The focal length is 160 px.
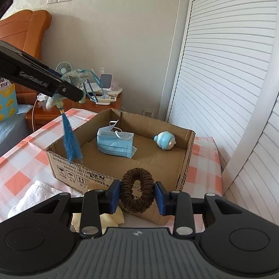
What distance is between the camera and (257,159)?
27.7 centimetres

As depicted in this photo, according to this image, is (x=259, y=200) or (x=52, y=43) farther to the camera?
(x=52, y=43)

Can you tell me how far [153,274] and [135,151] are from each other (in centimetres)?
36.8

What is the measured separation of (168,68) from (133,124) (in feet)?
2.257

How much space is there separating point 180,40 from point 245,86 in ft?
2.241

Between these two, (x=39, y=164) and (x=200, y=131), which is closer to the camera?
(x=39, y=164)

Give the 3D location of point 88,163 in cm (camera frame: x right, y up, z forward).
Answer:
(-11.4, -5.2, 34.0)

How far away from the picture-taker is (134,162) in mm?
362

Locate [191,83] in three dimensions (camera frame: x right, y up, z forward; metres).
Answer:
(0.262, 0.283, 0.749)

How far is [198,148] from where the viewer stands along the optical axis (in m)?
0.462

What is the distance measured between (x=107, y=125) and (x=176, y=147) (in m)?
0.213

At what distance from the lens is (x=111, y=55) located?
0.913 meters

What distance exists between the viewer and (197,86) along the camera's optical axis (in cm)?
68.3

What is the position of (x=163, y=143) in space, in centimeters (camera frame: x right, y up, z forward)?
(6.0, -1.0, 40.3)

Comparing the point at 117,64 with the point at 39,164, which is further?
the point at 117,64

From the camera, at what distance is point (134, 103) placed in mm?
1120

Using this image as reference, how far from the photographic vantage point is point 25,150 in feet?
1.192

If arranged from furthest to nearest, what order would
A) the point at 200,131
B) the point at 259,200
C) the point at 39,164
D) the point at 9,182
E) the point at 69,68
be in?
1. the point at 69,68
2. the point at 200,131
3. the point at 39,164
4. the point at 9,182
5. the point at 259,200

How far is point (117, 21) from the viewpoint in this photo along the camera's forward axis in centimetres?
78.8

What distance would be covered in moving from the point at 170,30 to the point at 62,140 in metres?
0.942

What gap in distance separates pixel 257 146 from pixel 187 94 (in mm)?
580

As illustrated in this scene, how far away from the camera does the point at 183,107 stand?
2.764 feet

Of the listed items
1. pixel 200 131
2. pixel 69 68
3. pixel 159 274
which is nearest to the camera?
pixel 159 274
